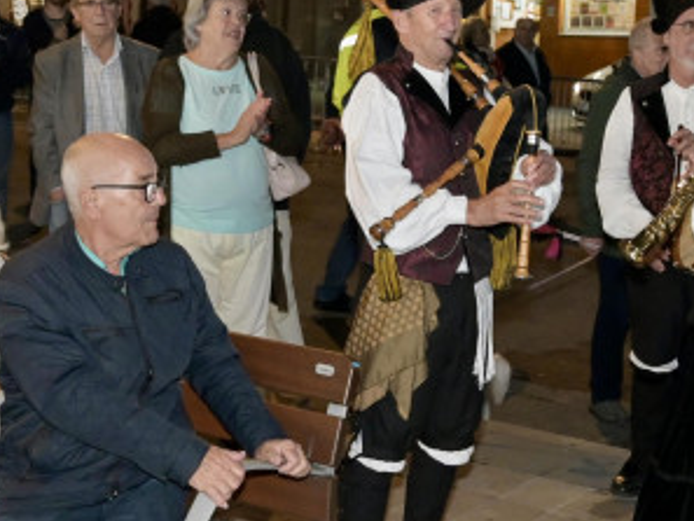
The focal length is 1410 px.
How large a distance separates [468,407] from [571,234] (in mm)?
1624

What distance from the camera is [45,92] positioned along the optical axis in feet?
21.4

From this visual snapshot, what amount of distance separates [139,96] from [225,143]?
1.40 m

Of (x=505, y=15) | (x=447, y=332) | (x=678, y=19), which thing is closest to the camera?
(x=447, y=332)

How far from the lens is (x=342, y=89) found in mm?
6046

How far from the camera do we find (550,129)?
20.3m

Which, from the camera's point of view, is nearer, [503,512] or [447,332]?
[447,332]

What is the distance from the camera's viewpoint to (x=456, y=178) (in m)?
4.27

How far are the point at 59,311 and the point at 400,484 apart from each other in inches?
118

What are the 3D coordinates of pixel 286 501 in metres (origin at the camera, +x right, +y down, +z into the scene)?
(-0.17, 0.69, 4.14)

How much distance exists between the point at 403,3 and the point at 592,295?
663 centimetres

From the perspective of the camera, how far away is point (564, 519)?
5.62 metres

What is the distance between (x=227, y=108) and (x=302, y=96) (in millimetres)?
1162

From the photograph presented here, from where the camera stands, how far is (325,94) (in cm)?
2404

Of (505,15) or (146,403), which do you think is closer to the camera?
(146,403)

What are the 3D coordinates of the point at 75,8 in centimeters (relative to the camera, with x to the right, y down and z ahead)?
(-124, -116, 652)

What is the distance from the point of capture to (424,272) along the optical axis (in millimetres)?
4238

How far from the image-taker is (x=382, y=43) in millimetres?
6010

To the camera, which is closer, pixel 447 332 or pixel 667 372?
pixel 447 332

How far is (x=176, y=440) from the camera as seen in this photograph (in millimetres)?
3528

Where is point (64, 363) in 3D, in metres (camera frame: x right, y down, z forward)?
(-0.69, 0.25, 3.55)

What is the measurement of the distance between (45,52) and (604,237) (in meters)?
2.72

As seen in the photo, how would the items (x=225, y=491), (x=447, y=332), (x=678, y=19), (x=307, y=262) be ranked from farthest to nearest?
(x=307, y=262)
(x=678, y=19)
(x=447, y=332)
(x=225, y=491)
